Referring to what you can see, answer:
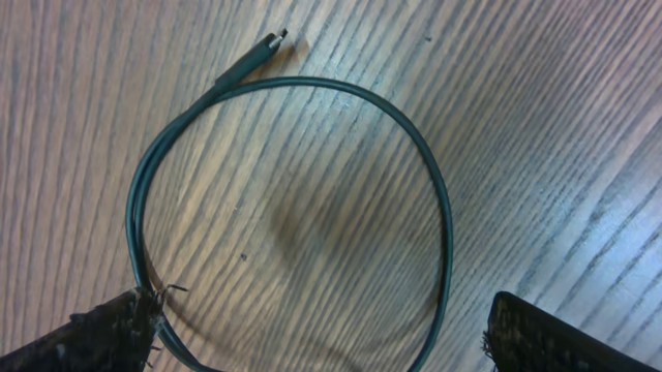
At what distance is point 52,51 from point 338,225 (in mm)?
180

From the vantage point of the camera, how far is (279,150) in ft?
0.537

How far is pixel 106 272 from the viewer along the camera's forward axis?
0.204m

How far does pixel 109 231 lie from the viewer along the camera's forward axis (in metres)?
0.197

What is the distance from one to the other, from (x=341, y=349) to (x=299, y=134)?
11.7 cm

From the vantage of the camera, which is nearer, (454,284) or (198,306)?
(454,284)

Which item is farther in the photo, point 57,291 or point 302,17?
point 57,291

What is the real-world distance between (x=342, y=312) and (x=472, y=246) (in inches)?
2.89

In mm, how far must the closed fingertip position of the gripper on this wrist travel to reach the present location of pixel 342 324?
91

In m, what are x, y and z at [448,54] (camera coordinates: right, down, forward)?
(0.050, -0.054, 0.140)

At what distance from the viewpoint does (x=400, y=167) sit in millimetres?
154

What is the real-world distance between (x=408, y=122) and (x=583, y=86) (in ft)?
0.227

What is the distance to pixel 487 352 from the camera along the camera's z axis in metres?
0.163

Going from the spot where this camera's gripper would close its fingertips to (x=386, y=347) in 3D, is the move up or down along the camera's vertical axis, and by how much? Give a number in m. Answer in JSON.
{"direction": "down", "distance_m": 0.051}

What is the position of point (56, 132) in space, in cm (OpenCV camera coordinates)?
(-15.5, -3.0, 19.0)

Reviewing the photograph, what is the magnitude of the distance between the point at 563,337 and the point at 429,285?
97 millimetres

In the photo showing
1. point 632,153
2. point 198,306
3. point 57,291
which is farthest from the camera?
point 57,291

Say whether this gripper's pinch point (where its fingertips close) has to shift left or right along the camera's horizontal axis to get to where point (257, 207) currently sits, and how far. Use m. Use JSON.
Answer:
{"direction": "left", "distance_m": 0.036}

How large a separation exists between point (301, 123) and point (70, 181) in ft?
0.478

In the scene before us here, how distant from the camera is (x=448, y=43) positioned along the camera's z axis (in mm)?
139

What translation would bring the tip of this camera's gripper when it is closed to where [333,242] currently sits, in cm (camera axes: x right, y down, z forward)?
(0.3, -0.6, 7.3)

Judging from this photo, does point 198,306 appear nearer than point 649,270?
No

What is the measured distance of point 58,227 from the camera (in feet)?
0.671

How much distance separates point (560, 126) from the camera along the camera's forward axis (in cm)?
13.6

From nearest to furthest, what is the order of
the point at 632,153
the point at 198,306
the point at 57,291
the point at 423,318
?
the point at 632,153 → the point at 423,318 → the point at 198,306 → the point at 57,291

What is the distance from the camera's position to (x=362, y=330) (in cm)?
17.5

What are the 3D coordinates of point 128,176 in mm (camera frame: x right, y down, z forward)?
(-111, -5, 186)
